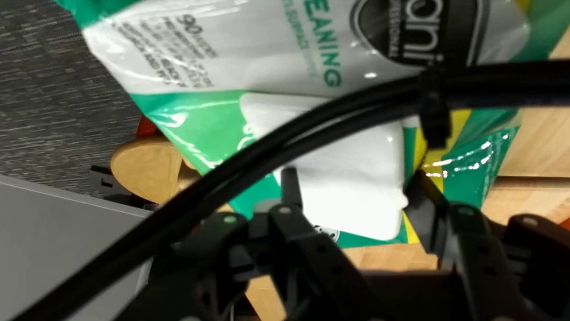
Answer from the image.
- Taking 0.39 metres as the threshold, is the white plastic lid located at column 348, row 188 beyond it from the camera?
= no
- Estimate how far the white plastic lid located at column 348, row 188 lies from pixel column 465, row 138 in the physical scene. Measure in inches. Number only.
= 2
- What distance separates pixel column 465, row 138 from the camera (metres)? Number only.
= 0.13
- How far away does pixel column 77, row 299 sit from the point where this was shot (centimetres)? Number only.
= 11
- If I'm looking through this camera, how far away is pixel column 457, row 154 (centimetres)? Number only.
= 14
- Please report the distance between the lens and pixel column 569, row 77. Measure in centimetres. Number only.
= 9
